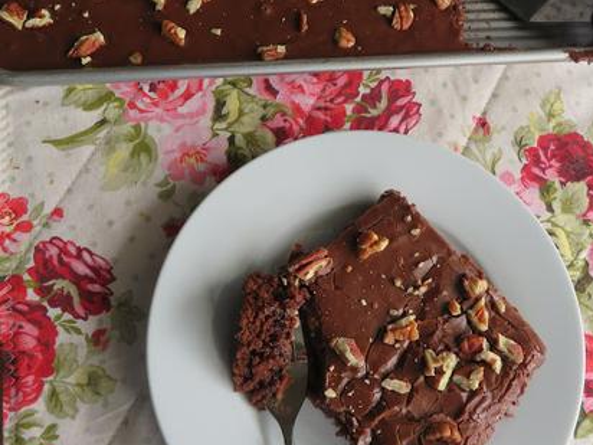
Depth estimate for the chocolate sheet cake at column 409, row 344, please. Measure in cm. Answer in JSON.
Answer: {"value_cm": 48.0}
Depth estimate for the chopped pecan at column 311, row 265, please. Measure in cm. Answer in JSON.
Answer: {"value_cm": 48.1}
Depth estimate for the dark cake crumb, please. Measure in cm. Answer in JSON.
Answer: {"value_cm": 47.9}
Depth estimate for the surface at column 26, row 19, please. Measure in cm. Answer in JSON.
Answer: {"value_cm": 51.0}
Depth estimate for the surface at column 396, row 246, please. Measure in cm. Answer in JSON.
Answer: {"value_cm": 49.1}
Depth estimate for the surface at column 6, row 270, please. Measure in cm. Answer in JSON.
Answer: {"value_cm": 49.7}
Estimate depth: the surface at column 328, row 349. Measure in cm. Answer in JSON.
Answer: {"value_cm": 47.7}
How far is the dark cake crumb at column 265, row 337 away from the surface at column 328, row 349? Measure in cm. Answer in JSON.
Answer: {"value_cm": 2.6}
